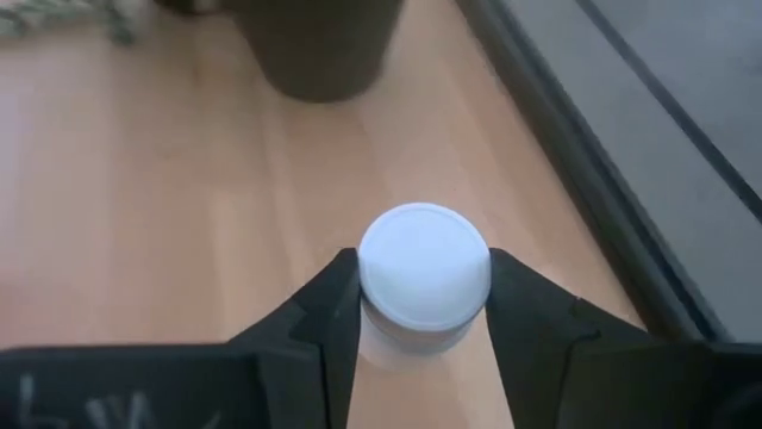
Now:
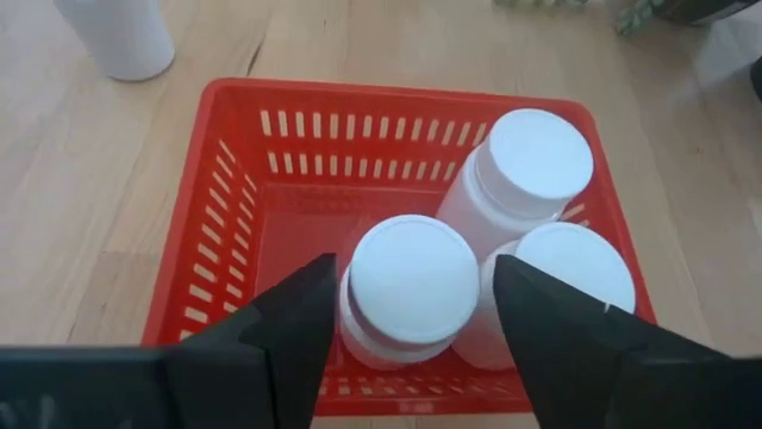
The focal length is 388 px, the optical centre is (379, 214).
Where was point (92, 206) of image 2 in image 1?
out of view
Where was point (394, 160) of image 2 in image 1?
out of view
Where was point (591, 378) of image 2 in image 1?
on the gripper
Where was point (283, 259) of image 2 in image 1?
out of view
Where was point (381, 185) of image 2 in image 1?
out of view
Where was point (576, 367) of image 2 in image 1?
on the gripper
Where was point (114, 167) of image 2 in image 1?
out of view
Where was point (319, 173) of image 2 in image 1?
out of view
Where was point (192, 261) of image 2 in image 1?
out of view
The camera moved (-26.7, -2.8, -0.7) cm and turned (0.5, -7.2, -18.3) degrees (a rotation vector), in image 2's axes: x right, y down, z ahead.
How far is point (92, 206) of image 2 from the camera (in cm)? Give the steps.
Same point in image 1: out of view, so can't triangulate
Depth ≈ 17.9 cm
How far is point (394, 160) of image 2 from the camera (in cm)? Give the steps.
Same point in image 1: out of view, so can't triangulate
Depth ≈ 18.4 cm
